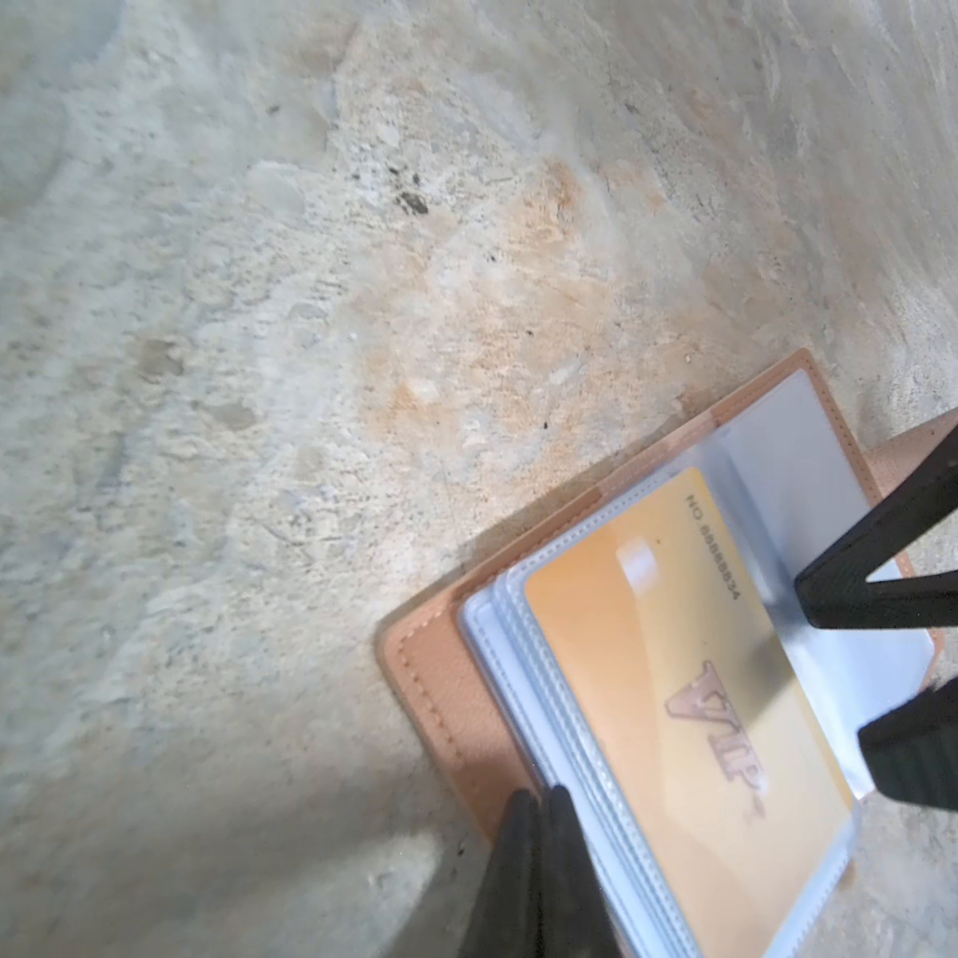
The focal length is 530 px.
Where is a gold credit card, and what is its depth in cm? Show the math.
Location: (647, 603)
Edge pixels: (607, 522), (794, 901)
Size in pixels = √((794 − 607)² + (901 − 522)²) = 423 px
Real size ≈ 8.8 cm
Distance from the camera = focal length × real size / size in pixels = 530 × 8.8 / 423 = 11.0 cm
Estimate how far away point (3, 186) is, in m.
0.081
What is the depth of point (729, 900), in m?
0.107
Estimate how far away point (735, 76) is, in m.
0.200
